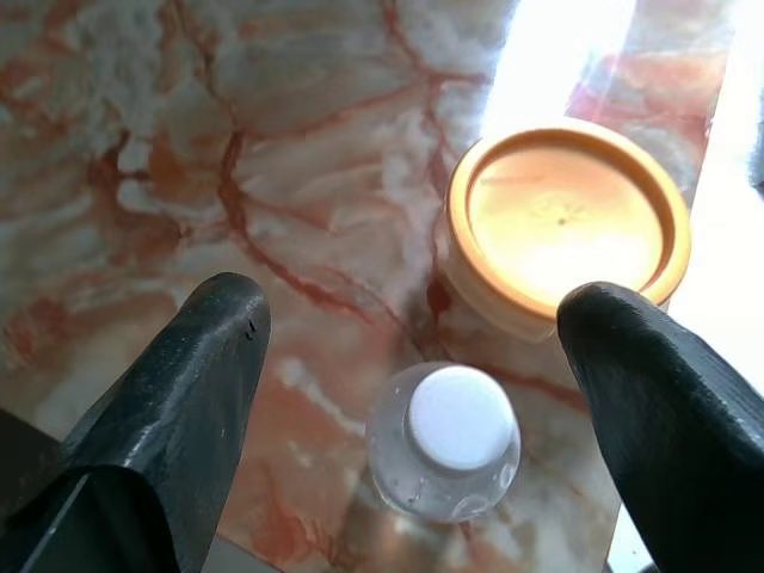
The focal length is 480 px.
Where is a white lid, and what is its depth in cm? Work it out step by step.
Pixel: (462, 424)
Edge pixels: (437, 372), (483, 464)
Apparent size = √((483 - 437)² + (464 - 372)²) = 103 px
True size ≈ 2.8 cm
Depth = focal length · true size / apparent size = 480 · 2.8 / 103 = 13.0 cm
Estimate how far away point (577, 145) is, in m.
0.277
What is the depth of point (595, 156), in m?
0.275
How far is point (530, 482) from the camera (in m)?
0.253
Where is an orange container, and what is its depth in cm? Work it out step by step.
Pixel: (558, 208)
Edge pixels: (447, 260), (678, 188)
Apparent size = √((678 - 447)² + (260 - 188)²) = 242 px
True size ≈ 13.3 cm
Depth = focal length · true size / apparent size = 480 · 13.3 / 242 = 26.4 cm
